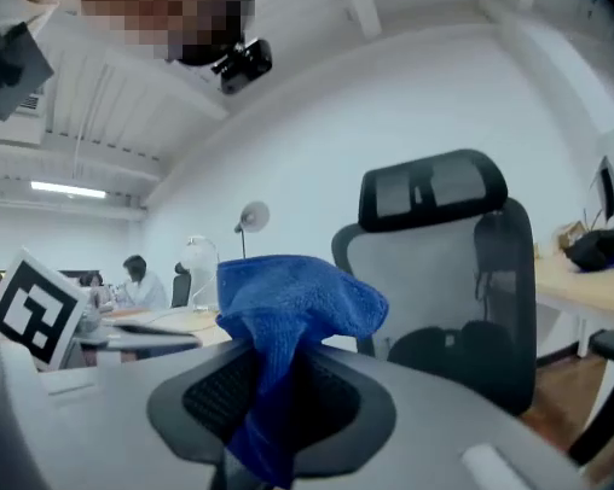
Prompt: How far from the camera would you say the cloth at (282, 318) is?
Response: Estimated at 0.090 metres.

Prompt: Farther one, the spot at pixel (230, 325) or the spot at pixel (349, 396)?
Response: My answer is the spot at pixel (230, 325).

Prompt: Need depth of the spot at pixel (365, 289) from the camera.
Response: Roughly 0.108 metres.

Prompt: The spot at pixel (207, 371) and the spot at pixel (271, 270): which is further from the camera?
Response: The spot at pixel (271, 270) is further.

